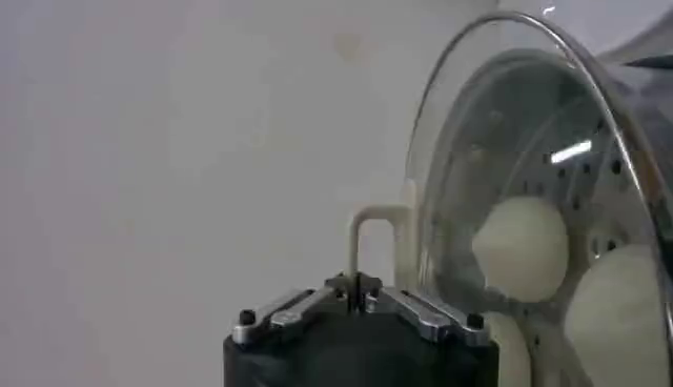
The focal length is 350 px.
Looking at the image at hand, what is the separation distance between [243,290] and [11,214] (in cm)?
43.3

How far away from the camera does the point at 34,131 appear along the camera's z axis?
64.5cm

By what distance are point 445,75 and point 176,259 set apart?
615mm

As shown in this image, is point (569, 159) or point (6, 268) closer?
point (569, 159)

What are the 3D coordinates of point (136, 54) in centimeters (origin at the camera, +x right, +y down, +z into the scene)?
(-41.3, -29.5, 70.6)

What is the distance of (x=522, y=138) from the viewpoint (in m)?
0.280

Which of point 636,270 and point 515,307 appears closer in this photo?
point 636,270

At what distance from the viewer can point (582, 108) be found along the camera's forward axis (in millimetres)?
227

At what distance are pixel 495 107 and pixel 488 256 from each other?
12.0 cm

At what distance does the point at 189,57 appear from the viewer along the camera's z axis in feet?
2.330

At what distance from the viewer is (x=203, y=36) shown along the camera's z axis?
72.8 cm

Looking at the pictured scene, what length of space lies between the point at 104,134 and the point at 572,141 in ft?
2.410

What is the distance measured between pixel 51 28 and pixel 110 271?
0.532 m

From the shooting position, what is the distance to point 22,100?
2.170 ft

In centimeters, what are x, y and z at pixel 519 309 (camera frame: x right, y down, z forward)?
(14.6, 8.9, 27.6)

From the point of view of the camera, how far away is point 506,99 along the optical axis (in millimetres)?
268

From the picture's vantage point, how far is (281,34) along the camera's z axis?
0.736m

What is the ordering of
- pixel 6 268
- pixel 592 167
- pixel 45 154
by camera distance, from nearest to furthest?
pixel 592 167 < pixel 6 268 < pixel 45 154

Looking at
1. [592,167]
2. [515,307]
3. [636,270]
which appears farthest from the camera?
[515,307]

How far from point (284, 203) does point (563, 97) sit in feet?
1.500

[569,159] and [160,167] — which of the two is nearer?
[569,159]

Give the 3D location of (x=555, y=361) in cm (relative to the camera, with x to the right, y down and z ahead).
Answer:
(14.8, 11.0, 23.3)

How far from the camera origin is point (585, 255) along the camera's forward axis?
216mm
